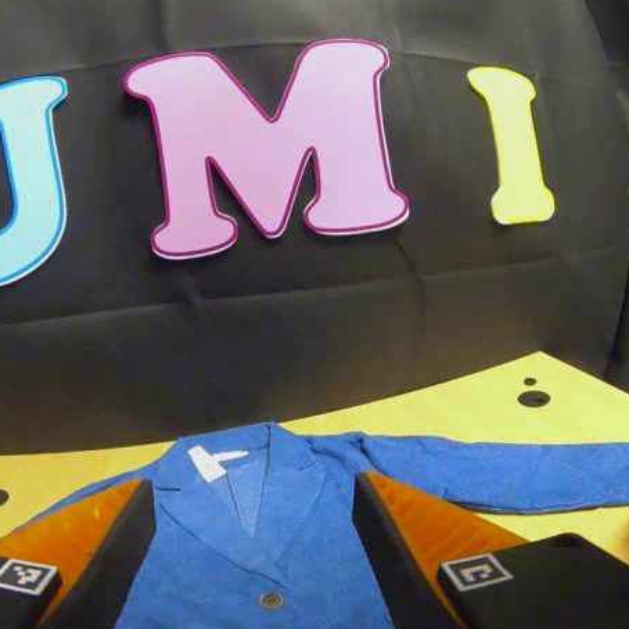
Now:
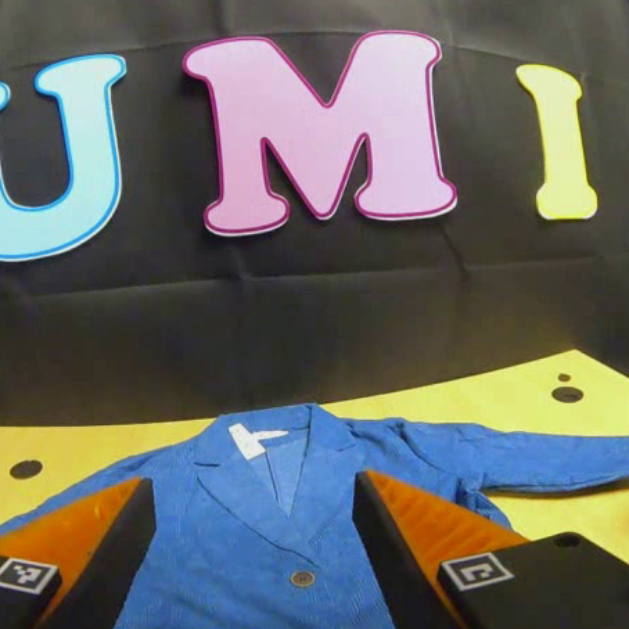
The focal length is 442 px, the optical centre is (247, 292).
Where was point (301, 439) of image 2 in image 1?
[261, 459]
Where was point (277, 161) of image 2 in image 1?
[223, 180]
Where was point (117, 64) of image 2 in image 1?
[58, 86]
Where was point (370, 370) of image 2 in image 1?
[327, 387]
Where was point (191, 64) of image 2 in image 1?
[133, 83]
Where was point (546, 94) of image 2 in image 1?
[498, 97]
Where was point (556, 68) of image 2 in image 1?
[508, 69]
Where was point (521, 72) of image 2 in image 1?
[472, 76]
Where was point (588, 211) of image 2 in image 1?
[545, 213]
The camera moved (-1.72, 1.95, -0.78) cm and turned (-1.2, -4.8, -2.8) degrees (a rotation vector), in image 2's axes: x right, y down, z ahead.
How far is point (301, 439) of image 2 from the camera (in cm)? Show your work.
Match in image 1: (261, 459)
Lens distortion: too large to triangulate
Estimated depth ≈ 56.9 cm
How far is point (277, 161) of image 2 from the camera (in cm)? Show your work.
Match in image 1: (223, 180)
Lens distortion: too large to triangulate
Estimated depth ≈ 54.7 cm
